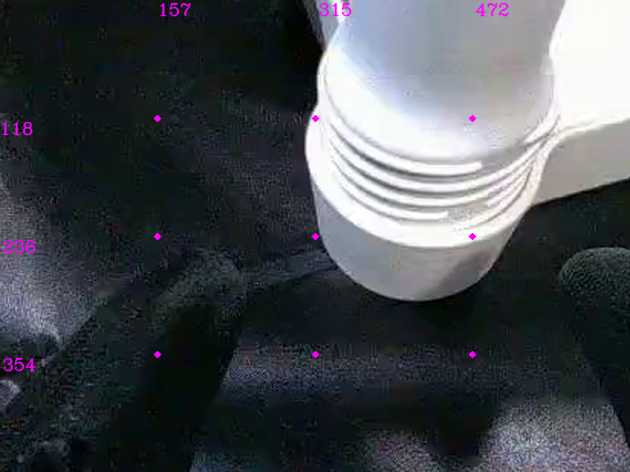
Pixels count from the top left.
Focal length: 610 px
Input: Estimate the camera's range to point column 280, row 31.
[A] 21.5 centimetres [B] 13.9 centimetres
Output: [A]
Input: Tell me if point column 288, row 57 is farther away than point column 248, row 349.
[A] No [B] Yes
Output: [B]
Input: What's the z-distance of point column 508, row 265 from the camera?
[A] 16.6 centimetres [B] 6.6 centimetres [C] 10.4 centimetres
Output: [A]
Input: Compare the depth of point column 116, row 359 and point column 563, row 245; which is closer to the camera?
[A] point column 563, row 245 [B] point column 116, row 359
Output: [B]
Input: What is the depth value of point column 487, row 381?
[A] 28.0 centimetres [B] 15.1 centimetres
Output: [B]
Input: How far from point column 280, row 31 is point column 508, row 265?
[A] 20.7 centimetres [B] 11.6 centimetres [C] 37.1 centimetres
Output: [B]
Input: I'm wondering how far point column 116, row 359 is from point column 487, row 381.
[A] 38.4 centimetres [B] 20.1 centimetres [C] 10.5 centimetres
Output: [C]
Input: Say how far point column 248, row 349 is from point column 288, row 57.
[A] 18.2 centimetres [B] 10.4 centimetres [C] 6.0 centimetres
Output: [B]
